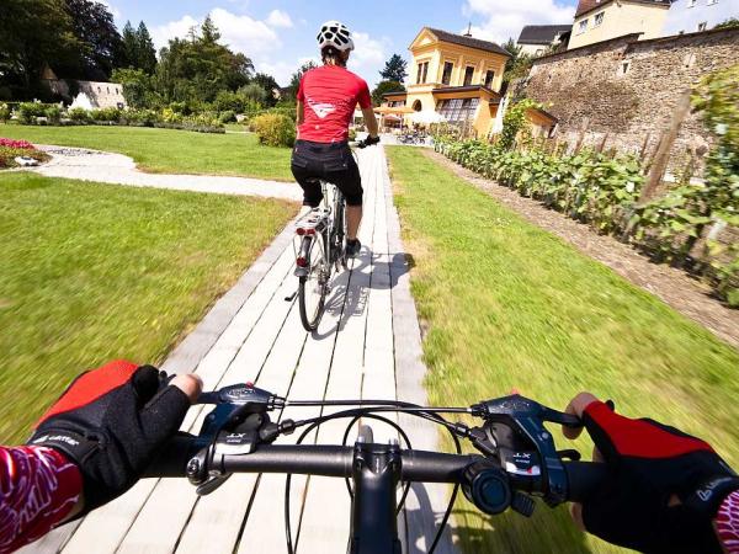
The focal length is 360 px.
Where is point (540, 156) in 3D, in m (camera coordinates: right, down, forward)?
(5.05, -3.56, 10.75)

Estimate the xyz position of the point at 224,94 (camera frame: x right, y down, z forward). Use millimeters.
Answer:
(-22312, -28199, 55938)

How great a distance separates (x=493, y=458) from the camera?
3.12 feet

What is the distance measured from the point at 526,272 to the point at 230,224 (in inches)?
195

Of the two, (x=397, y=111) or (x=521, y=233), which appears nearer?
(x=521, y=233)

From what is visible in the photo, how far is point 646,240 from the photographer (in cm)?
697

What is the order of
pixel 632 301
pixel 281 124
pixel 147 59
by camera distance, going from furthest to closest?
pixel 147 59, pixel 281 124, pixel 632 301

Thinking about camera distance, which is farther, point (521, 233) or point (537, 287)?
point (521, 233)

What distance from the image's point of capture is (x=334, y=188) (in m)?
4.27

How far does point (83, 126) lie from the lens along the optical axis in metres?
28.3

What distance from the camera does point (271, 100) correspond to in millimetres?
72062

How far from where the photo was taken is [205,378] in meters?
2.71

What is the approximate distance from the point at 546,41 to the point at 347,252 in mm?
85894

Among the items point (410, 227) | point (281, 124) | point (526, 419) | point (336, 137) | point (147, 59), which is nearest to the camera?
point (526, 419)

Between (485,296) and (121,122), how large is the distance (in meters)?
40.5

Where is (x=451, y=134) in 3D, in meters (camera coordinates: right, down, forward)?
(5.95, -10.34, 26.36)

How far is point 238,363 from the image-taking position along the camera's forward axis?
294 centimetres

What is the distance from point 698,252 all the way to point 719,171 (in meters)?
1.27

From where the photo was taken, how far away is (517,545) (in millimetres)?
1832

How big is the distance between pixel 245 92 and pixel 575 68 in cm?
5262

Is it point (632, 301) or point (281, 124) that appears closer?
point (632, 301)

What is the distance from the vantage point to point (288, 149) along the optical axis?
20.8 meters

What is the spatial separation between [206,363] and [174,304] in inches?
44.1
